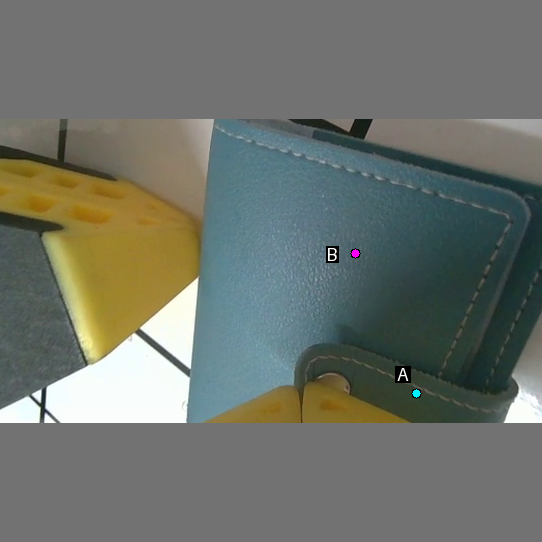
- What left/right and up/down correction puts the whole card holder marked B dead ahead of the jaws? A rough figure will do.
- 0.01 meters to the right and 0.03 meters up
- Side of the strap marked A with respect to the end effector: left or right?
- Right
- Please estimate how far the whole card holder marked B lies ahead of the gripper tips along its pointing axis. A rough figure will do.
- 0.01 meters
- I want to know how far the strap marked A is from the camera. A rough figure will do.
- 0.09 meters
